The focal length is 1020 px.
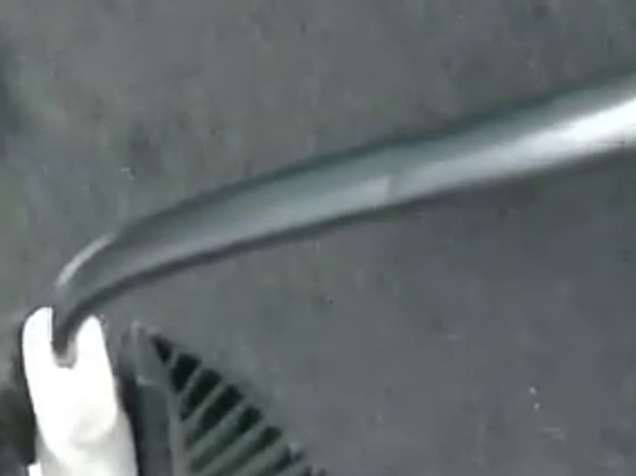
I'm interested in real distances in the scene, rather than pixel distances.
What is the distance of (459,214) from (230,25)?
67 millimetres

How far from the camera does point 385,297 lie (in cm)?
22.7

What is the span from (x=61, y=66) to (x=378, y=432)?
10.9cm

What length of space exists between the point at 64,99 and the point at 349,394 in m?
0.093

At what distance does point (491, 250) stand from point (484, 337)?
0.062ft

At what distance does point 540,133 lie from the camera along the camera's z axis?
0.067 meters

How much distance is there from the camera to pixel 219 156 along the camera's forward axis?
231 mm

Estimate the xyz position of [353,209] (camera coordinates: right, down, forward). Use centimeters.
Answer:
(0.3, -0.2, 7.6)

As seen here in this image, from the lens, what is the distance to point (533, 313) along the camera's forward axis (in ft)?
0.744

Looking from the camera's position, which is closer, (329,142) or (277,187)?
(277,187)

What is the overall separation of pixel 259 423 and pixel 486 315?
0.405ft

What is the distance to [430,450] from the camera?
224 mm

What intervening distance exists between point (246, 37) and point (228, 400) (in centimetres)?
13.5

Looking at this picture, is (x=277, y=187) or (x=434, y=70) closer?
(x=277, y=187)

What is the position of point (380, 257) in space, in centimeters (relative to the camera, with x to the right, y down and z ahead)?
(1.3, 0.4, 22.8)

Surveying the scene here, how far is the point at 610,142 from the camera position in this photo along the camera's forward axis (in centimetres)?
6.6

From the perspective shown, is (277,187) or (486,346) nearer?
(277,187)

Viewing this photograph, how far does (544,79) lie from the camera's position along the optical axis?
23.2 centimetres

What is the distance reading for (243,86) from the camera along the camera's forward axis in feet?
0.763

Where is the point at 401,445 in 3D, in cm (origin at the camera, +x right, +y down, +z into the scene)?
(1.7, 4.4, 22.4)

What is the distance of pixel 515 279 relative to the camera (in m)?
0.227
